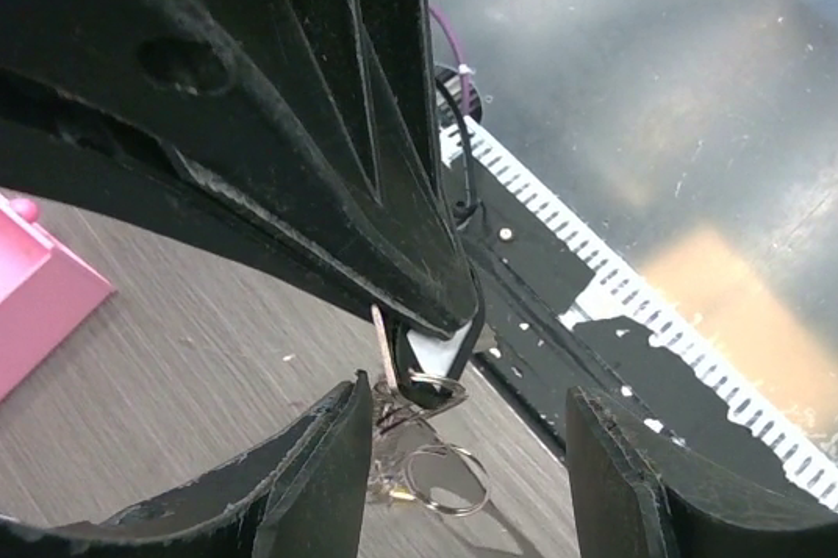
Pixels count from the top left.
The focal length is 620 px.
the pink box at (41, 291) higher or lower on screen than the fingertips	higher
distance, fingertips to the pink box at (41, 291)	38.2 centimeters
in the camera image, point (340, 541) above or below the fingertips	below
